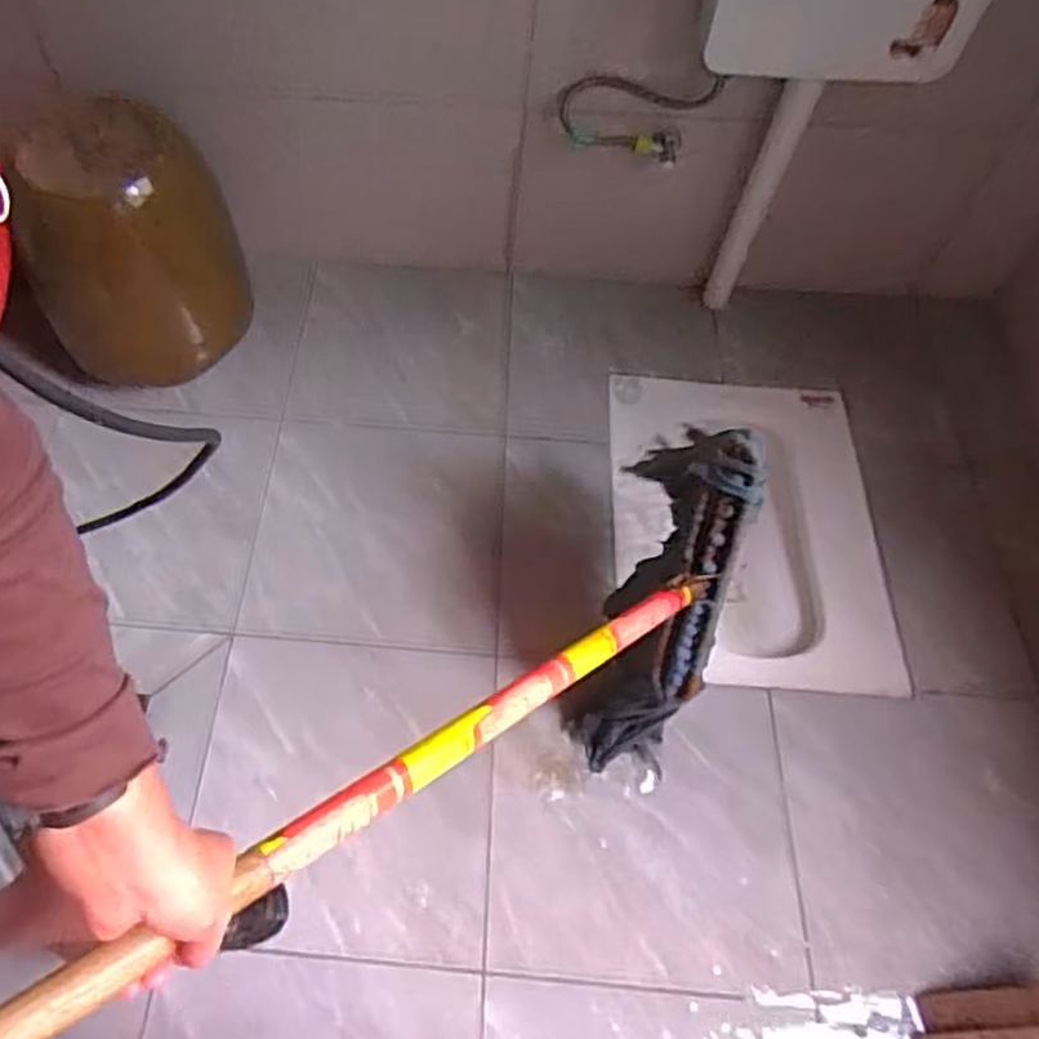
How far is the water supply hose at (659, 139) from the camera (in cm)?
136.3
